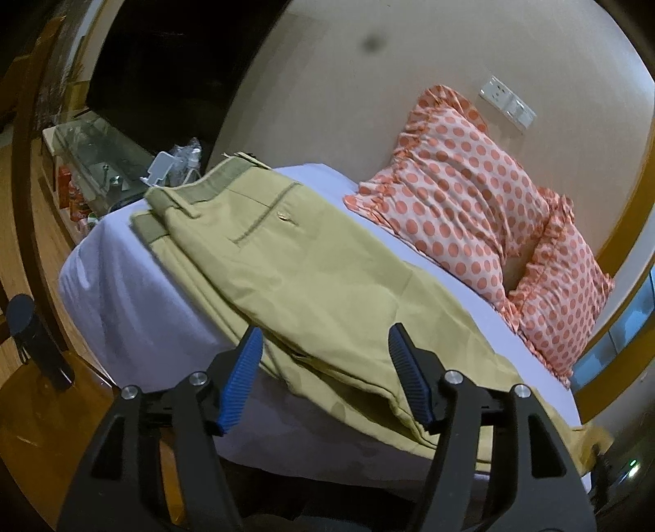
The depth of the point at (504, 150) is 520 millimeters.
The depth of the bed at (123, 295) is 162 millimeters.
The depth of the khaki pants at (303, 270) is 222 millimeters.
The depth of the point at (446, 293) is 346 millimeters.
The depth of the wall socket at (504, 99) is 446 millimeters.
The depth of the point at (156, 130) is 618 millimeters.
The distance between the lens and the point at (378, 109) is 591 millimeters.
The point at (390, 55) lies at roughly 499 millimeters from the camera.
